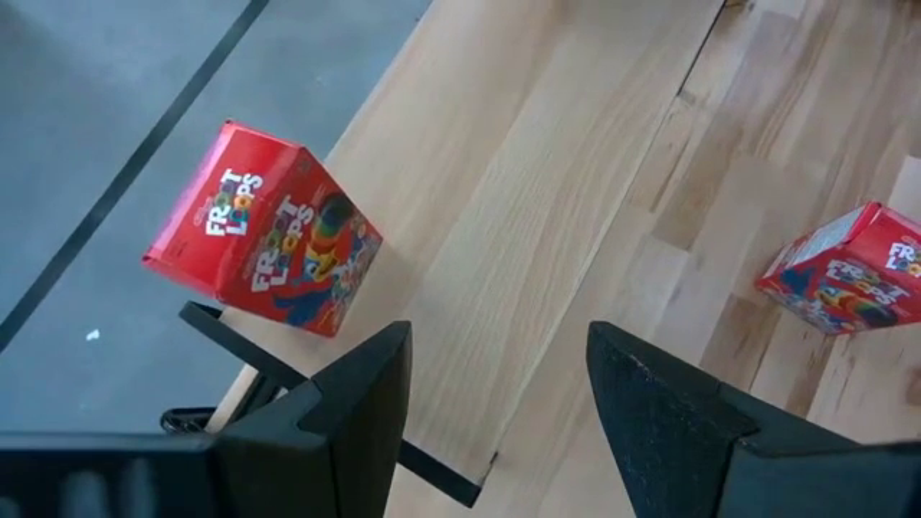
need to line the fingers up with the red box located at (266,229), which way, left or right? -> Left!
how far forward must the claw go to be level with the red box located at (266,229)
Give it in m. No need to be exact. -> Roughly 0.09 meters.
